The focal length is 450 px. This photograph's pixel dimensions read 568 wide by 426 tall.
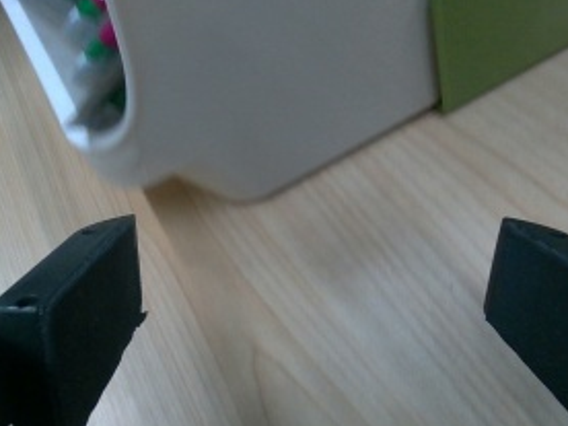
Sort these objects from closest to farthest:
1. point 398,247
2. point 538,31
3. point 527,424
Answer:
point 527,424 < point 398,247 < point 538,31

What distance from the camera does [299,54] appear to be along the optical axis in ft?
0.43

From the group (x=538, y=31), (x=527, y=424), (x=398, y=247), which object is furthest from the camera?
(x=538, y=31)

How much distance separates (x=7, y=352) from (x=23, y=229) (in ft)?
0.42

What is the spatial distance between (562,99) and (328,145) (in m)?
0.12

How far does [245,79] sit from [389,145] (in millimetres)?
87

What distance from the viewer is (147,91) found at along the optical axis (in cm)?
11.0

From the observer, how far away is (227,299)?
152 millimetres

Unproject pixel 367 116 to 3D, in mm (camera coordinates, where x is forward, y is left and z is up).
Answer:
(174, -32, 37)

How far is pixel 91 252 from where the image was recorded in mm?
74

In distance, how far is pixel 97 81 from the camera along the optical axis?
115 mm

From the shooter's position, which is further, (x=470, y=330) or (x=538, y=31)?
(x=538, y=31)

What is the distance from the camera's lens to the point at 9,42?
0.25 m

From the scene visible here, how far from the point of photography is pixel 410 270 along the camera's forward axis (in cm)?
15.7

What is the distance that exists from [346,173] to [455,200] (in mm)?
43

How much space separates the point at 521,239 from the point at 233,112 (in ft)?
0.28

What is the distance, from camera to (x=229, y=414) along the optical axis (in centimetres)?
12.9

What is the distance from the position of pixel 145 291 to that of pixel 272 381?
0.06 m

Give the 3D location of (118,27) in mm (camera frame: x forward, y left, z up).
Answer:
(96, 36, 40)

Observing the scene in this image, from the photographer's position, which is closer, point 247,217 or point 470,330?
point 470,330

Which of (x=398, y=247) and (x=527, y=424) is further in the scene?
(x=398, y=247)

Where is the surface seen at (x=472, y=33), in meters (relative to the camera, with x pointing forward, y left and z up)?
(0.166, -0.069, 0.065)

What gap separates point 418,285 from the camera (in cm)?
15.3
